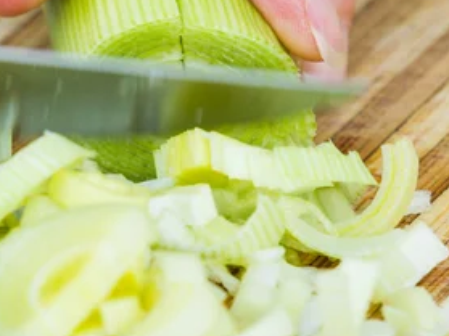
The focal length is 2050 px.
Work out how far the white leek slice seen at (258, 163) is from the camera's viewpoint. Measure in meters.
About 0.349 meters from the camera.

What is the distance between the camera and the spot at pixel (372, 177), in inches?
Somewhere near 14.2 inches.

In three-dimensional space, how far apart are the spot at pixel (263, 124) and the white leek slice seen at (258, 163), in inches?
Looks like 0.6 inches.

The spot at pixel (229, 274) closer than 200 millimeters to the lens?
no

